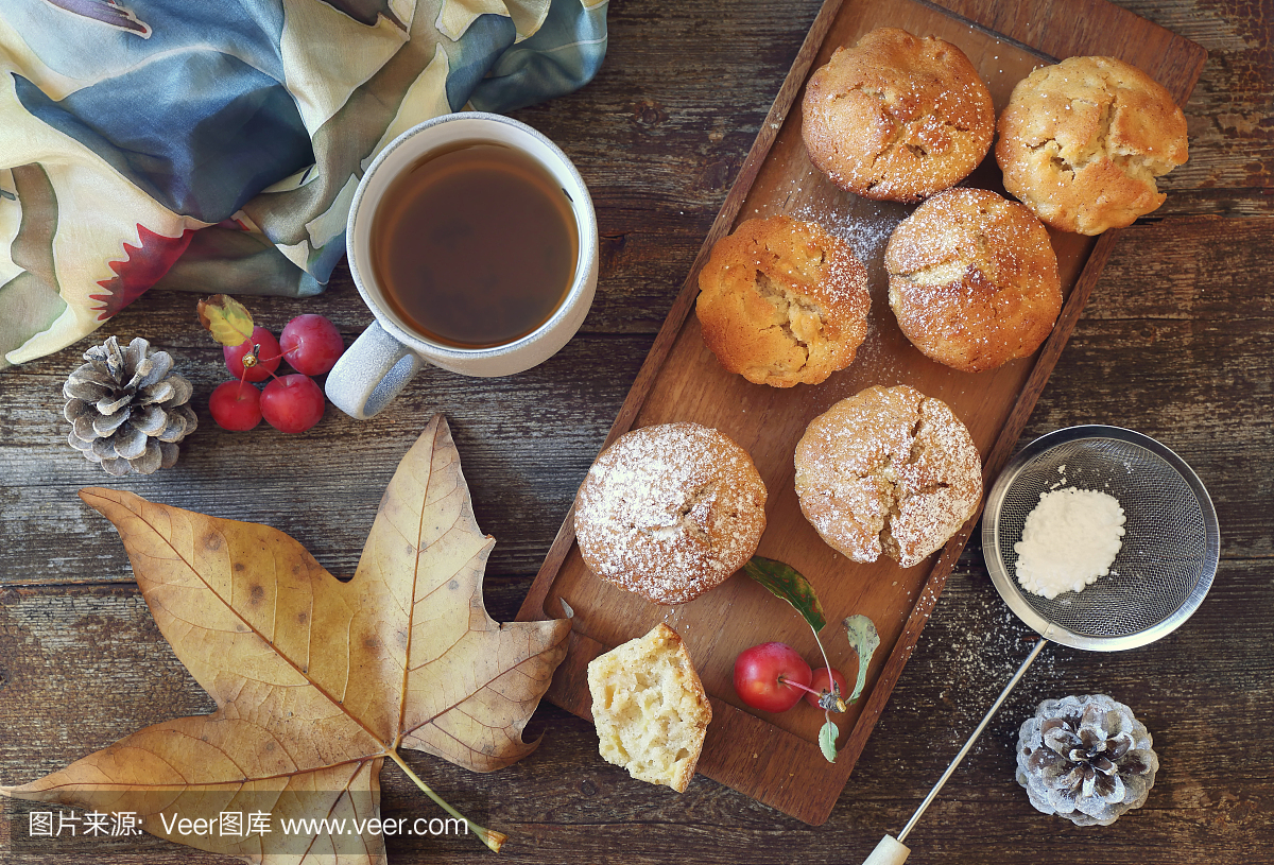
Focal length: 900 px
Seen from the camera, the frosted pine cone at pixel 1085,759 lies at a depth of 32.8 centimetres.
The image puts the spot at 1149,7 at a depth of 34.9 centimetres.
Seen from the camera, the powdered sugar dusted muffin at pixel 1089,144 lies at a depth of 31.1 centimetres.
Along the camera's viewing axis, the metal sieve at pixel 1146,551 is 34.2 centimetres out.
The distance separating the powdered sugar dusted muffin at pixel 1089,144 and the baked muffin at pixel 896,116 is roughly 6.7 centimetres.
